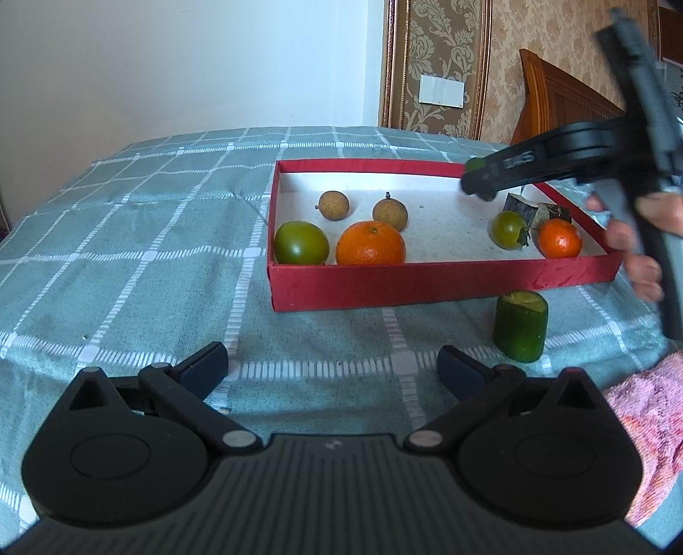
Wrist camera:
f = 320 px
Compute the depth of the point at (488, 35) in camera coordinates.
Around 29.7 inches.
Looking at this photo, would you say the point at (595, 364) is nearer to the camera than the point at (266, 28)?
yes
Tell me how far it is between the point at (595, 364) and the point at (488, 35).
About 43.5 inches.
